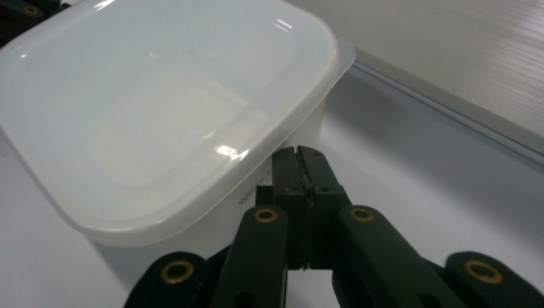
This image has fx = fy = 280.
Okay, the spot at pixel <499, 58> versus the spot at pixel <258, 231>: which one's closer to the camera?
The spot at pixel <258, 231>
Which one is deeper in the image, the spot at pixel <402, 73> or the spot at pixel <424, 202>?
The spot at pixel <402, 73>
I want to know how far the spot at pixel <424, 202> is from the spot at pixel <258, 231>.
0.105 m
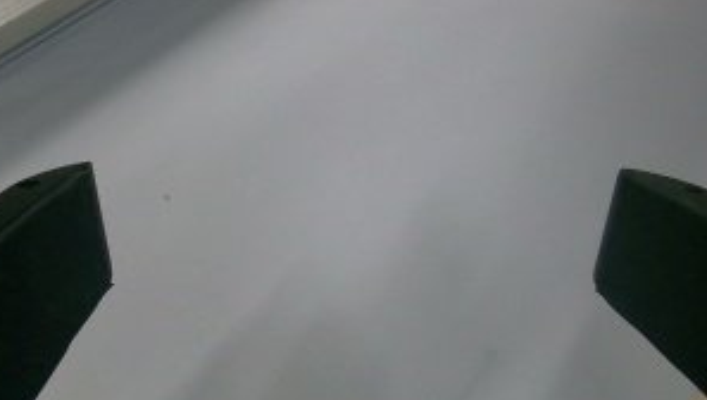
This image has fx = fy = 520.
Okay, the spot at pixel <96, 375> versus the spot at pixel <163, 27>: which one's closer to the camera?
The spot at pixel <96, 375>
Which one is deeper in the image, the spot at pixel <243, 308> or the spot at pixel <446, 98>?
The spot at pixel <446, 98>
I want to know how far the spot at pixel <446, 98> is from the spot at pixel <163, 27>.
0.114 m
